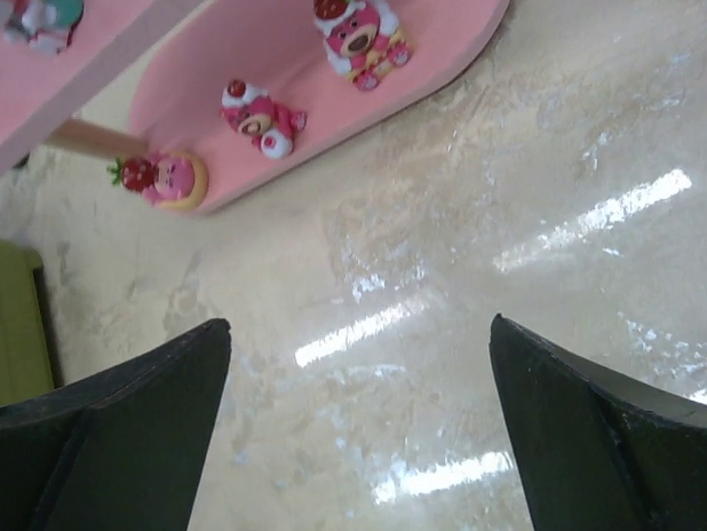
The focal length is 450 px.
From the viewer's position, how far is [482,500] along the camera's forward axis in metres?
0.296

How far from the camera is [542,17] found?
0.294 m

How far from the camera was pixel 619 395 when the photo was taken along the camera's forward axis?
81 mm

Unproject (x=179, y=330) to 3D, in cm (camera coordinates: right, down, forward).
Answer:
(-17.6, 6.5, 45.5)

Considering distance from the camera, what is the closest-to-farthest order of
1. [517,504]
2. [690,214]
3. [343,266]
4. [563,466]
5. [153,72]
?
[563,466] < [690,214] < [517,504] < [343,266] < [153,72]

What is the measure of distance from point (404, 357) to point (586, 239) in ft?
0.481

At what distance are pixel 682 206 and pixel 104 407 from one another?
0.961ft

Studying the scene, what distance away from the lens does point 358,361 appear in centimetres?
35.0

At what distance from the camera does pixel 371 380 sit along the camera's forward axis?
34.3cm

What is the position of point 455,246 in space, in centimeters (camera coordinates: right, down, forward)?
(7.2, -1.3, 31.5)

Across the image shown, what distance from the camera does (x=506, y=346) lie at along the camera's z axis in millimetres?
131

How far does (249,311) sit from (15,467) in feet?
1.161

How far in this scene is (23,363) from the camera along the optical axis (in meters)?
0.517

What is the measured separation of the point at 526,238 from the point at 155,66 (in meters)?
0.391

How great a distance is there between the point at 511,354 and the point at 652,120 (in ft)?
0.713

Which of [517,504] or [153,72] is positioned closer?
[517,504]

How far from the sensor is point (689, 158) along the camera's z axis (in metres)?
0.250

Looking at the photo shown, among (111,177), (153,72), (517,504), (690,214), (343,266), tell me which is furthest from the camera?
(111,177)

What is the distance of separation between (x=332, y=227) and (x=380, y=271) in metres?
0.057

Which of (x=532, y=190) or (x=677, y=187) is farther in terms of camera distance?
(x=532, y=190)

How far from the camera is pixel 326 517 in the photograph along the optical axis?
1.169 feet

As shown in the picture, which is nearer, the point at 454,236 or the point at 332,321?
the point at 454,236

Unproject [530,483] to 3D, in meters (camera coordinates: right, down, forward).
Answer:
(0.045, 0.055, 0.112)
